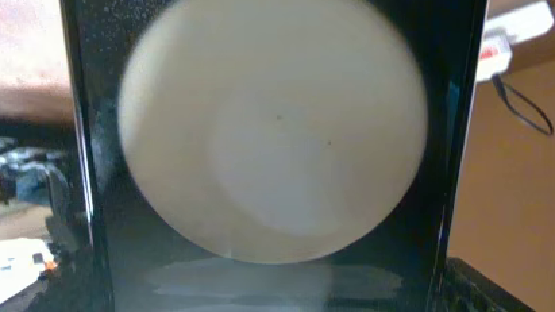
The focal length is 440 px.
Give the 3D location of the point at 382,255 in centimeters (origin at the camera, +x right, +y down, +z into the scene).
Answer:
(2.1, 2.0, 9.0)

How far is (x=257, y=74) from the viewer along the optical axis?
7.4cm

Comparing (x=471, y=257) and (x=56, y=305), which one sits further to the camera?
(x=471, y=257)

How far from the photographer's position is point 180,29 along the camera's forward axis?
0.236 feet

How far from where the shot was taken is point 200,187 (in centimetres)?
8.2

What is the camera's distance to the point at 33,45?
31.1cm

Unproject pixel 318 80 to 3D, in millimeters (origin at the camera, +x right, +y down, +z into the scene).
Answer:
(7, -13, 75)

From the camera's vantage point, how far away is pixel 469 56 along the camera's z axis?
74 millimetres

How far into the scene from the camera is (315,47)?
73mm

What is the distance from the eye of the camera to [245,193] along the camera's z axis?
0.083m

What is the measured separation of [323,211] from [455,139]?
0.091ft

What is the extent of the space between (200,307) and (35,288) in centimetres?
3.3

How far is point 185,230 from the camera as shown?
0.283 feet

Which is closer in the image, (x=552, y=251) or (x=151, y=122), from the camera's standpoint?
(x=151, y=122)

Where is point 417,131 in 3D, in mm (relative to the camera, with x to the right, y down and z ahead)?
(25, -4, 79)

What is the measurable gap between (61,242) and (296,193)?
19.47 inches

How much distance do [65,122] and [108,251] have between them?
444mm

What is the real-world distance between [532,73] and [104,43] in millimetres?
965

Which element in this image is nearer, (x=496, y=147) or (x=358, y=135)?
(x=358, y=135)

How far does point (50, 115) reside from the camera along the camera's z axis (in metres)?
0.453
